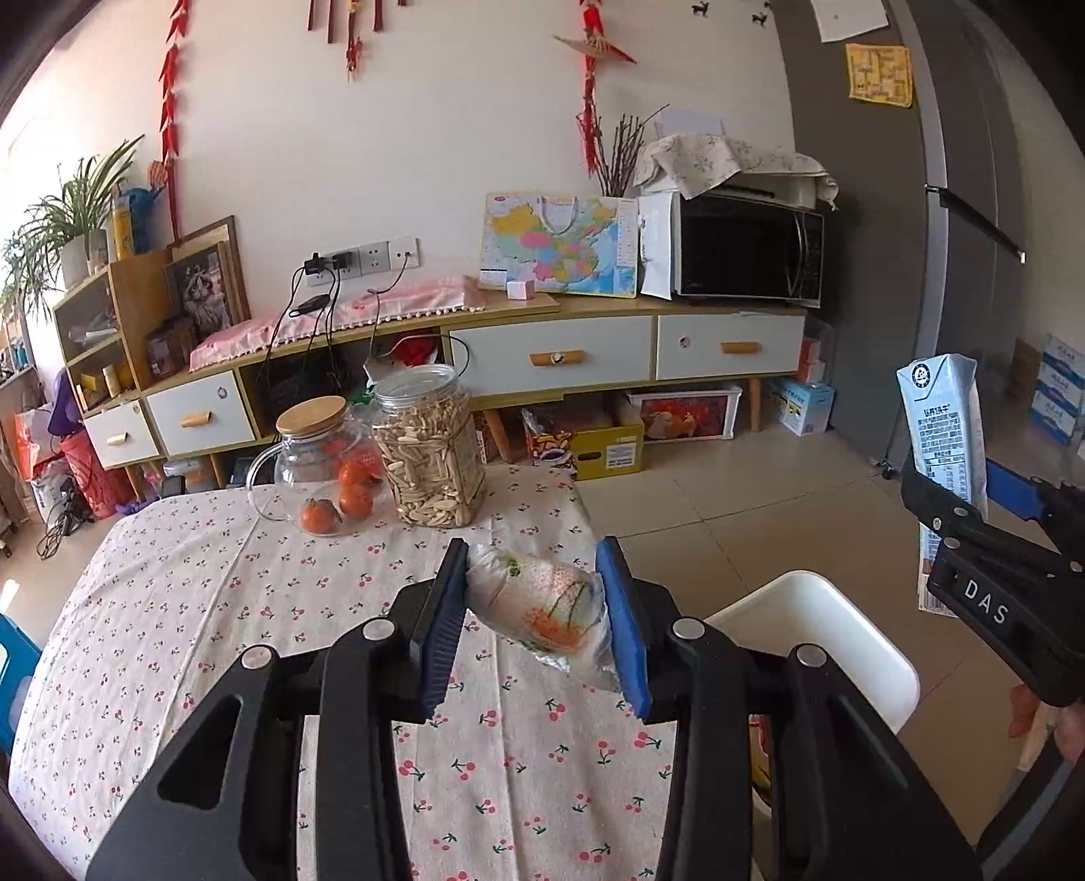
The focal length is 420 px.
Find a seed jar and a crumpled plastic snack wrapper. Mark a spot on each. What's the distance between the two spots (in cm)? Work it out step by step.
Seed jar: at (431, 450), depth ≈ 39.1 cm
Crumpled plastic snack wrapper: at (543, 600), depth ≈ 10.0 cm
Difference across the image ≈ 10.7 cm
Depth difference = 39.1 - 10.0 = 29.1 cm
Straight-line distance = √(difference across the image² + depth difference²) = √(10.7² + 29.1²) = 31.0 cm
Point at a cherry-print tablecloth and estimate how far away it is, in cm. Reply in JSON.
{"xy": [204, 644], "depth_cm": 27.4}
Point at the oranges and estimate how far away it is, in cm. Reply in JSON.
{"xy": [356, 501], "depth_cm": 43.1}
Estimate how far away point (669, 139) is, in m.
0.69
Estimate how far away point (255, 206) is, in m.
0.88
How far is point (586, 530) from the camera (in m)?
0.42
